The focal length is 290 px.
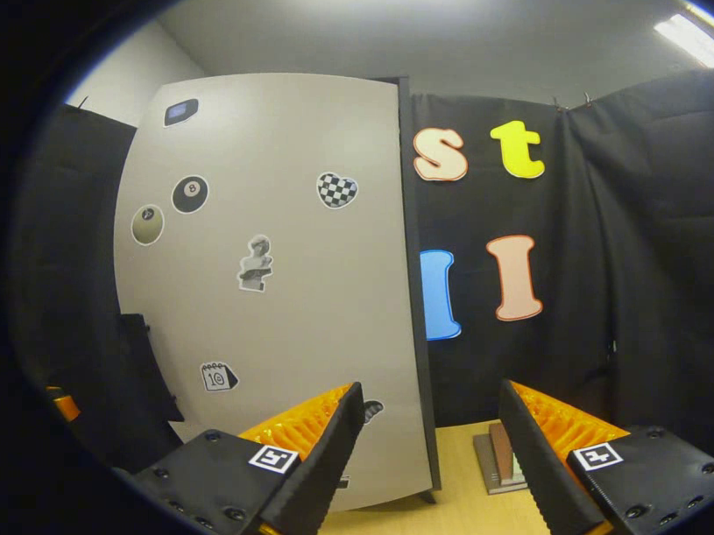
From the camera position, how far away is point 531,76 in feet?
2.867

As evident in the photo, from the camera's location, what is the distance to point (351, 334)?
317 millimetres

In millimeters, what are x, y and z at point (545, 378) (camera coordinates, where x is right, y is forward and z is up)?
(667, 785, -481)

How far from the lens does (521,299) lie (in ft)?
2.664

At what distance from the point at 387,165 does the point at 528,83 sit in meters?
1.274

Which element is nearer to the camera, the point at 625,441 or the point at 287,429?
the point at 625,441

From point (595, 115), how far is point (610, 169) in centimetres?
30.6

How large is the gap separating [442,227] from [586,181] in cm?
62.4

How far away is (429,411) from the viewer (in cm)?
32.4

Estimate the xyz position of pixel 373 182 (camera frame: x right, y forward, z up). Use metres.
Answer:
(0.016, 0.319, 0.114)

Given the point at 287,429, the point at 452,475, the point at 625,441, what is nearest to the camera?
the point at 625,441

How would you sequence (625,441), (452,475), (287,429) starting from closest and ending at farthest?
(625,441)
(287,429)
(452,475)

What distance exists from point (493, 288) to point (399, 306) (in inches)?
25.06

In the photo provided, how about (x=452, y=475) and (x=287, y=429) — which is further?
(x=452, y=475)

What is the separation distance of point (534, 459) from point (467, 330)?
0.828 meters

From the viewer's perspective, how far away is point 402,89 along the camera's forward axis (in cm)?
32.3

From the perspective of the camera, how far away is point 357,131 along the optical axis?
1.040 feet

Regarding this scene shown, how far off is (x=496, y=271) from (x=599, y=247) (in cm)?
41.4

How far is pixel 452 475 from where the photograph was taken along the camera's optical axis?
48.4 centimetres

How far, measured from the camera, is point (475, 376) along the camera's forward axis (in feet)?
2.681

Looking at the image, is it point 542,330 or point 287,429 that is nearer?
point 287,429

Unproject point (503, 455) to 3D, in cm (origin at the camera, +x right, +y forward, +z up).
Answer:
(31.2, 46.3, -52.6)

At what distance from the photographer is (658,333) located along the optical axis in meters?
0.459
